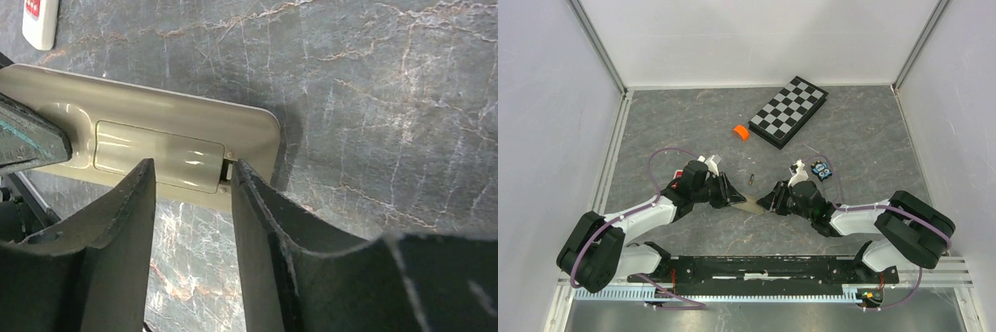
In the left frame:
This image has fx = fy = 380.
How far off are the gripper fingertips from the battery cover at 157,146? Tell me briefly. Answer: Measured from the fingertips, the battery cover at 157,146 is 0.7 inches away.
